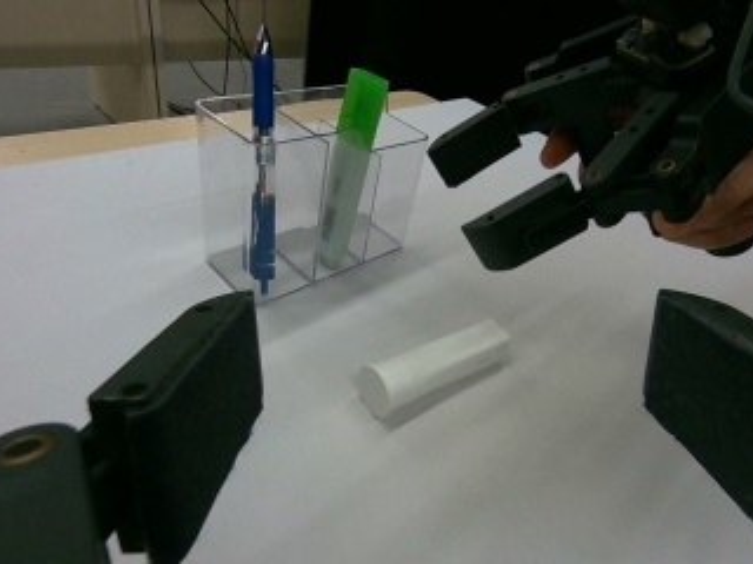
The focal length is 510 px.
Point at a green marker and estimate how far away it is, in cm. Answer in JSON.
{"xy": [347, 165], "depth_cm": 28.2}
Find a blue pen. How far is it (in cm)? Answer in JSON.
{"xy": [262, 151], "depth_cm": 23.9}
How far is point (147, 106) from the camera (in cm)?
166.4
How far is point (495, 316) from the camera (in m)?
0.334
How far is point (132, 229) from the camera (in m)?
0.332
